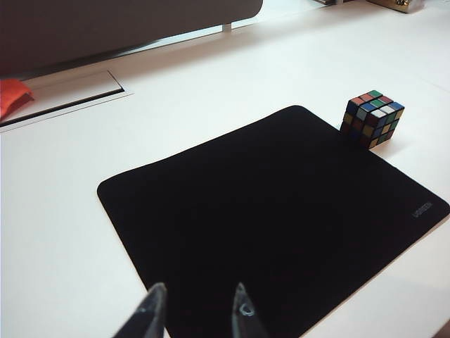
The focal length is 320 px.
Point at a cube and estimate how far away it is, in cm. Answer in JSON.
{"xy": [373, 115], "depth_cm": 45.1}
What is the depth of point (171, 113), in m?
0.543
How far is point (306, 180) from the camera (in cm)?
43.2
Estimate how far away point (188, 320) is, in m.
0.302
